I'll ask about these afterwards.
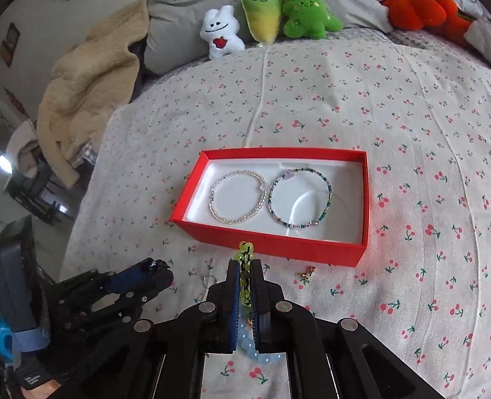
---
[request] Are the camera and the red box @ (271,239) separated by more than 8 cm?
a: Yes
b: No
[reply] a: Yes
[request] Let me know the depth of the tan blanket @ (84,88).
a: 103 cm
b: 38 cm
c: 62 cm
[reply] c: 62 cm
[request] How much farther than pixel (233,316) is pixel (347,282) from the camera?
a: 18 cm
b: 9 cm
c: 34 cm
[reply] b: 9 cm
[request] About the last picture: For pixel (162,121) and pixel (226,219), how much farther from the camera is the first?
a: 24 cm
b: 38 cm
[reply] a: 24 cm
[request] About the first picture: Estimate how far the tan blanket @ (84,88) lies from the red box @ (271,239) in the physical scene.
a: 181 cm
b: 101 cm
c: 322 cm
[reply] b: 101 cm
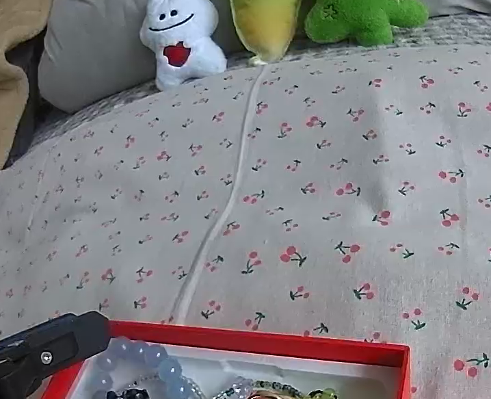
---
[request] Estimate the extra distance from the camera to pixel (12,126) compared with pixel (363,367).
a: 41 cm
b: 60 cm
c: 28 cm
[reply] b: 60 cm
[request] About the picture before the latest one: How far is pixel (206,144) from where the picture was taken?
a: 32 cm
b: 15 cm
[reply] a: 32 cm
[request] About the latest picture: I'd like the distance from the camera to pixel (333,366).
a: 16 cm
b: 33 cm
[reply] a: 16 cm
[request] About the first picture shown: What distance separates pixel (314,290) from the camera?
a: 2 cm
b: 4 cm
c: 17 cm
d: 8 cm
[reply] c: 17 cm
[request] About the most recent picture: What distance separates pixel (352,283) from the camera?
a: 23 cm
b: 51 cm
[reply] a: 23 cm
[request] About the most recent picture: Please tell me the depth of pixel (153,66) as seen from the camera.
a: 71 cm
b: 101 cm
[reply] a: 71 cm
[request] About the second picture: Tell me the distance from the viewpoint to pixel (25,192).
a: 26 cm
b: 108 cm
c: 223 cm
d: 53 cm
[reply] d: 53 cm
